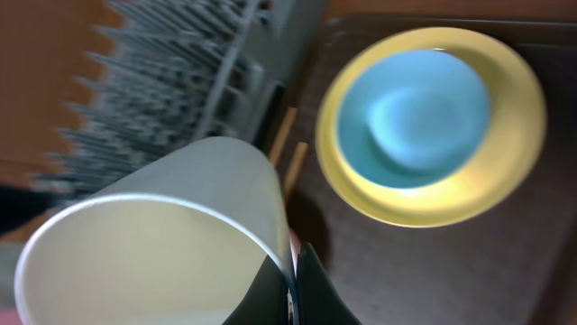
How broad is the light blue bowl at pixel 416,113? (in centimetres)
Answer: Around 12.4 cm.
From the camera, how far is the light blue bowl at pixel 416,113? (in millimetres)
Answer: Around 276 mm.
